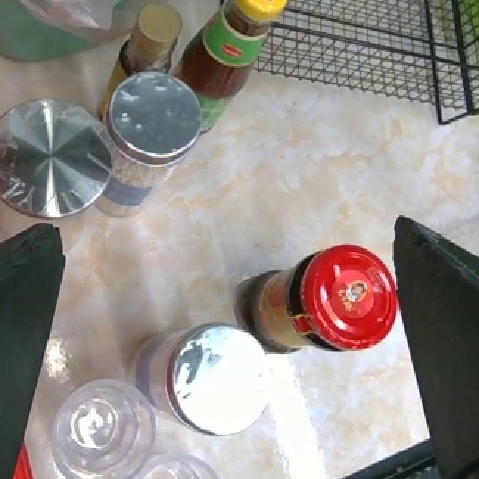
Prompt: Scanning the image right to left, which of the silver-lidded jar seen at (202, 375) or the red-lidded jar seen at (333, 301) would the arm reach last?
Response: the silver-lidded jar

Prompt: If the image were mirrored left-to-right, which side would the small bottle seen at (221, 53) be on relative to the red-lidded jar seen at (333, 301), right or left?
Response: right

